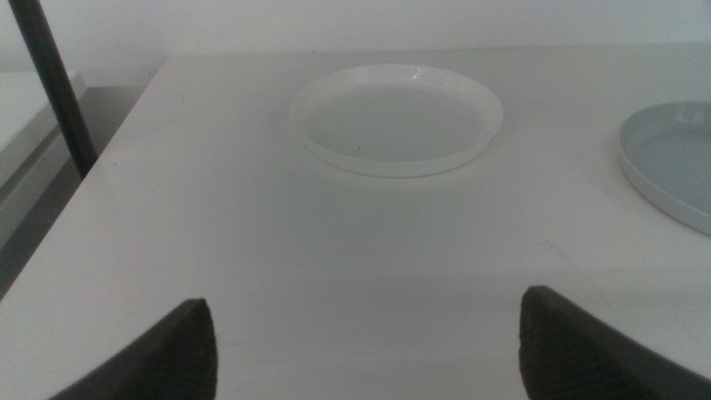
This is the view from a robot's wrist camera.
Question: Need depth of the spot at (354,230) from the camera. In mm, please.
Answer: 340

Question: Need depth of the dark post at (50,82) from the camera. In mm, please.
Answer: 377

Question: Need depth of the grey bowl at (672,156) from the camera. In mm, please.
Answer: 402

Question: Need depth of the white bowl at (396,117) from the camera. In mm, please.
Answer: 466

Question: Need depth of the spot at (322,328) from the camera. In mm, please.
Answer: 274

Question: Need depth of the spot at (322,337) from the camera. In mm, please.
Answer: 269

